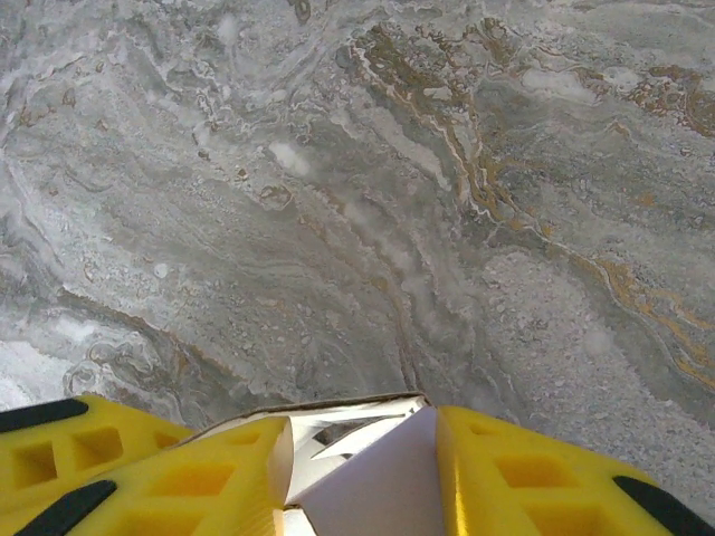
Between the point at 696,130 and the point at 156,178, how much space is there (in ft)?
1.043

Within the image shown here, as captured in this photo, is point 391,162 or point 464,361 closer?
point 464,361

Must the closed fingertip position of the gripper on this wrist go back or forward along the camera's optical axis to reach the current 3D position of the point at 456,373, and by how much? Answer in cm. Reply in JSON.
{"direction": "forward", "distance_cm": 13.6}

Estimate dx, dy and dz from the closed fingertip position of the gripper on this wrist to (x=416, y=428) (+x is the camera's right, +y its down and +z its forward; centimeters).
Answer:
(1.1, 0.0, 0.2)

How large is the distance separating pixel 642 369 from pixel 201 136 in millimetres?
292

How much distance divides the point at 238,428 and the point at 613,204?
8.32 inches

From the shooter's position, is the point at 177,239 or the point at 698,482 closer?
the point at 698,482

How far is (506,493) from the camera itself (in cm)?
6.0

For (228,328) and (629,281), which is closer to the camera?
(629,281)

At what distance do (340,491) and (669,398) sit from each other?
18.5cm

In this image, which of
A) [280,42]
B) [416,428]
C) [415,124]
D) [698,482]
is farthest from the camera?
[280,42]

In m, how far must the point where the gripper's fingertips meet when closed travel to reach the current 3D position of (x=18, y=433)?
0.084

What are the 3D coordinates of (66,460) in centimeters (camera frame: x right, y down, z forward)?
(-7.1, 4.6, 10.4)

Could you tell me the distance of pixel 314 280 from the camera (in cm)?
25.9

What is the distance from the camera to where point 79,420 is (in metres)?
0.112

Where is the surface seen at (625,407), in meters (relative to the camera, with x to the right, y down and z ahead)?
(0.126, 0.066, 0.205)

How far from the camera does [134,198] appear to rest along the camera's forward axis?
305 millimetres

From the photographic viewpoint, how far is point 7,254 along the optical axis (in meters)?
0.334

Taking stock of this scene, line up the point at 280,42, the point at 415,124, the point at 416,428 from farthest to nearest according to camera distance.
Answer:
the point at 280,42, the point at 415,124, the point at 416,428

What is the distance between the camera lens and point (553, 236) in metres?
0.224

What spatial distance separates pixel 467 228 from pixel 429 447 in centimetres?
16.1

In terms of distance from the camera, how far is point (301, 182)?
0.269 metres

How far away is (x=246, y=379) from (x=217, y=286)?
0.061 m

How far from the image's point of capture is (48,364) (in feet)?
1.014

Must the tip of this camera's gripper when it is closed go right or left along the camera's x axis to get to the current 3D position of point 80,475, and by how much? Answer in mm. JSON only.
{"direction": "left", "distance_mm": 67}

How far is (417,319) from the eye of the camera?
23.9cm

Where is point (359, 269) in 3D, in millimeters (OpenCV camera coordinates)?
(0, 1, 251)
